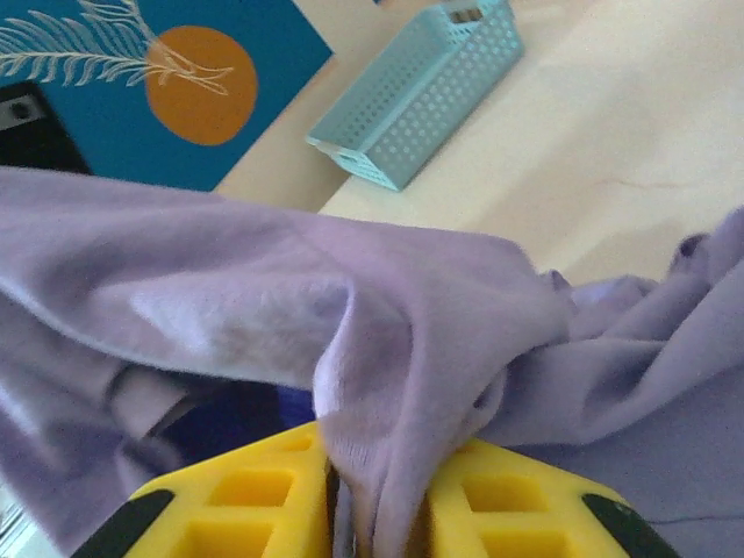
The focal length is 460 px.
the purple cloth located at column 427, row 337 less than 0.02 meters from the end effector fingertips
No.
